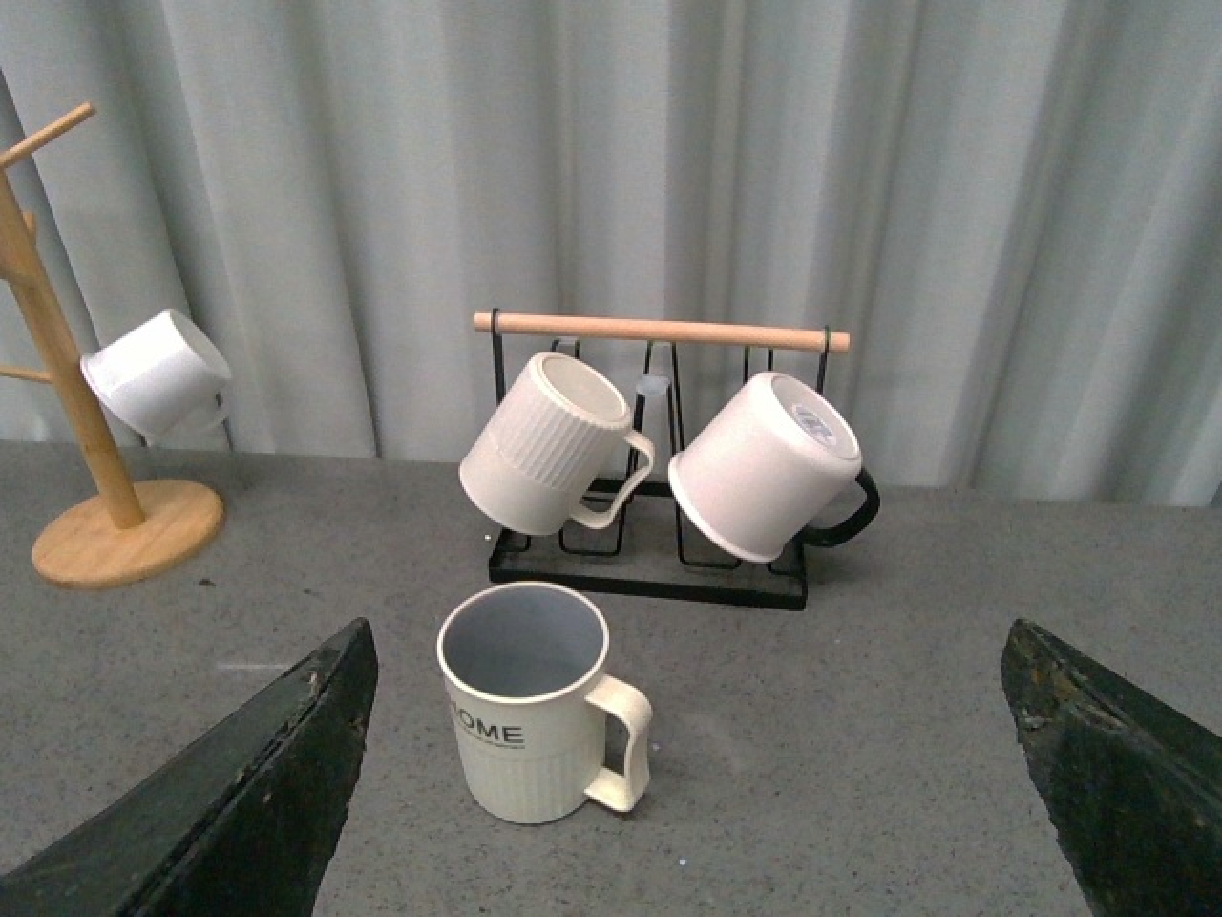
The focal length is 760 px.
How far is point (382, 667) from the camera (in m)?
0.48
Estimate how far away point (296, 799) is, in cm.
7.8
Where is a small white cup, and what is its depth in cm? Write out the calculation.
Pixel: (163, 371)
Opposite edges: (133, 330), (182, 417)
Apparent size = sqrt((182 - 133)**2 + (417 - 330)**2) = 100 px
True size ~ 6.6 cm
Depth = focal length * true size / apparent size = 760 * 6.6 / 100 = 50.2 cm
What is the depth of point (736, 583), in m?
0.55
